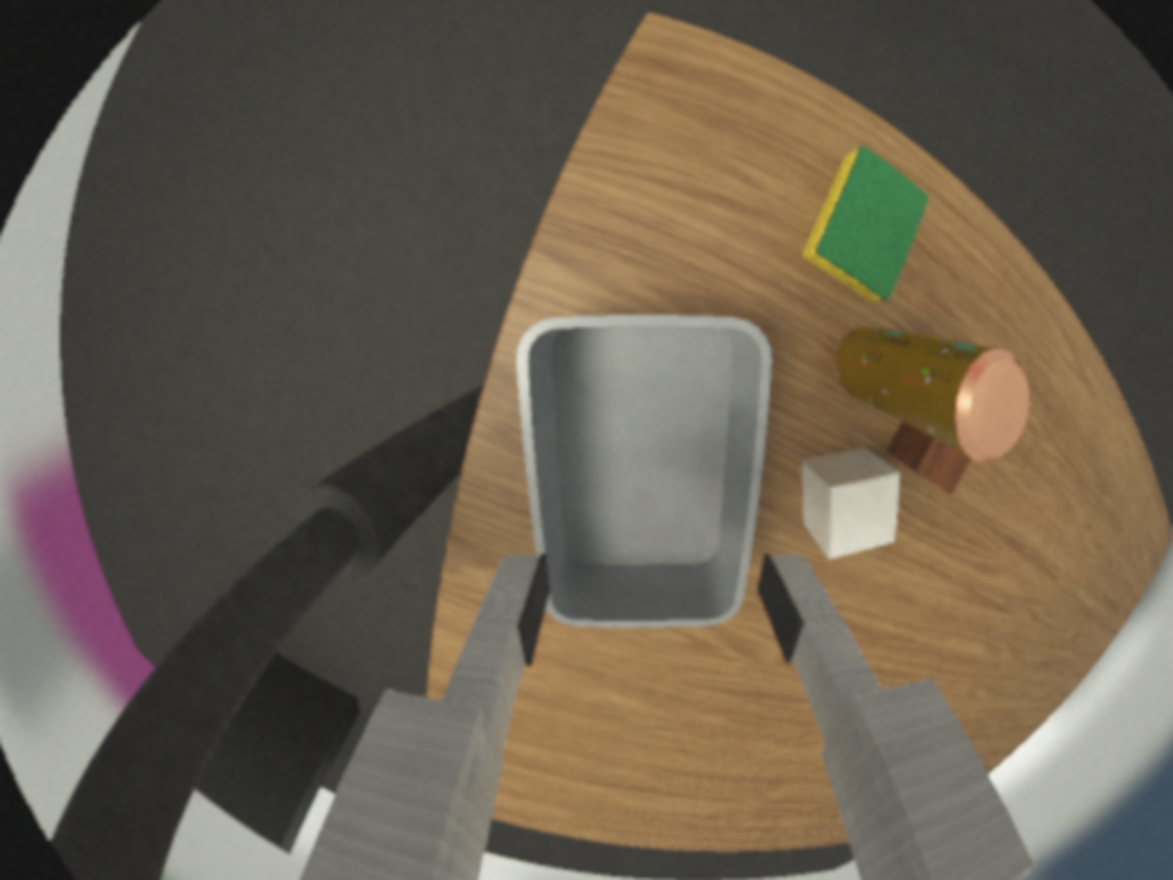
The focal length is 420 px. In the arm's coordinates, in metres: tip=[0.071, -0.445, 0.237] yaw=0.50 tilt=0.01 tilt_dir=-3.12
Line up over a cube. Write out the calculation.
Cube: at (849, 502)
Spot straight below the gripper: (644, 441)
Offset right in the image ≈ 0.129 m
Offset up in the image ≈ -0.020 m
Image right, in the arm's axes = (cos(yaw), sin(yaw)) = (cos(0.50), sin(0.50)) = (0.878, 0.479)
Image up, in the arm's axes = (-sin(yaw), cos(yaw)) = (-0.479, 0.878)
Move = offset right × image right + offset up × image up = 0.129 × (0.878, 0.479) + (-0.020) × (-0.479, 0.878) = (0.123, 0.044) m
Goal = tip + move = (0.071, -0.445) + (0.123, 0.044) = (0.194, -0.401) m
Length of the move = √(0.123² + 0.044²) = 0.131 m
Lined up before moving (within 0.02 m)? 0.131 ≥ 0.02, so no
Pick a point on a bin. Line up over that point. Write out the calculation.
Bin: at (645, 463)
Spot straight below the gripper: (644, 441)
Offset right in the image ≈ 0.001 m
Offset up in the image ≈ -0.017 m
Image right, in the arm's axes = (cos(yaw), sin(yaw)) = (cos(0.50), sin(0.50)) = (0.878, 0.479)
Image up, in the arm's axes = (-sin(yaw), cos(yaw)) = (-0.479, 0.878)
Move = offset right × image right + offset up × image up = 0.001 × (0.878, 0.479) + (-0.017) × (-0.479, 0.878) = (0.009, -0.014) m
Goal = tip + move = (0.071, -0.445) + (0.009, -0.014) = (0.080, -0.459) m
Length of the move = √(0.009² + (-0.014)²) = 0.017 m
Lined up before moving (within 0.02 m)? 0.017 < 0.02, so yes
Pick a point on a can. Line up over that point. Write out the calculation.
Can: at (938, 386)
Spot straight below the gripper: (644, 441)
Offset right in the image ≈ 0.128 m
Offset up in the image ≈ 0.066 m
Image right, in the arm's axes = (cos(yaw), sin(yaw)) = (cos(0.50), sin(0.50)) = (0.878, 0.479)
Image up, in the arm's axes = (-sin(yaw), cos(yaw)) = (-0.479, 0.878)
Move = offset right × image right + offset up × image up = 0.128 × (0.878, 0.479) + 0.066 × (-0.479, 0.878) = (0.081, 0.119) m
Goal = tip + move = (0.071, -0.445) + (0.081, 0.119) = (0.152, -0.326) m
Length of the move = √(0.081² + 0.119²) = 0.144 m
Lined up before moving (within 0.02 m)? 0.144 ≥ 0.02, so no
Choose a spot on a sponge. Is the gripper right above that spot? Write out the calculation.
Sponge: at (867, 225)
Spot straight below the gripper: (644, 441)
Offset right in the image ≈ 0.136 m
Offset up in the image ≈ 0.155 m
Image right, in the arm's axes = (cos(yaw), sin(yaw)) = (cos(0.50), sin(0.50)) = (0.878, 0.479)
Image up, in the arm's axes = (-sin(yaw), cos(yaw)) = (-0.479, 0.878)
Move = offset right × image right + offset up × image up = 0.136 × (0.878, 0.479) + 0.155 × (-0.479, 0.878) = (0.045, 0.201) m
Goal = tip + move = (0.071, -0.445) + (0.045, 0.201) = (0.116, -0.244) m
Length of the move = √(0.045² + 0.201²) = 0.206 m
Lined up (within 0.02 m)? 0.206 ≥ 0.02, so no
